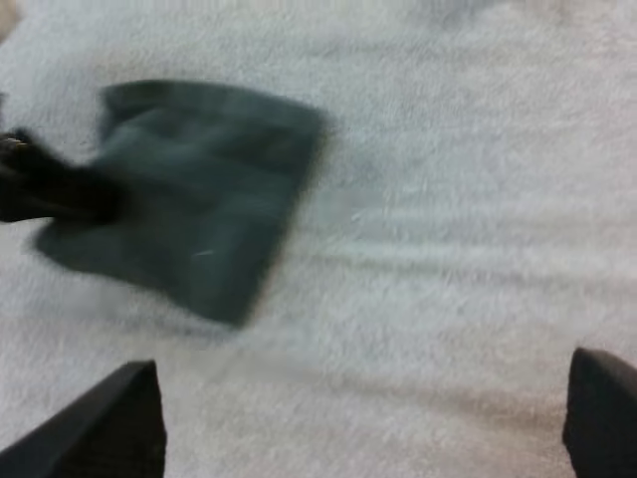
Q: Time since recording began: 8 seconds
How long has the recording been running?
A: The recording has been running for 8 seconds.
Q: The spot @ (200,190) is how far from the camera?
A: 0.43 metres.
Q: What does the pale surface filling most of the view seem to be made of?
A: Some kind of fabric
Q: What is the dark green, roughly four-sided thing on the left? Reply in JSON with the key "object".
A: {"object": "piece of cloth"}
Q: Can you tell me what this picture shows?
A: A blurry close-up shows a dark green cloth on a pale, wrinkled fabric surface, with a black object reaching in from the left and dark gripper tips at the lower corners.
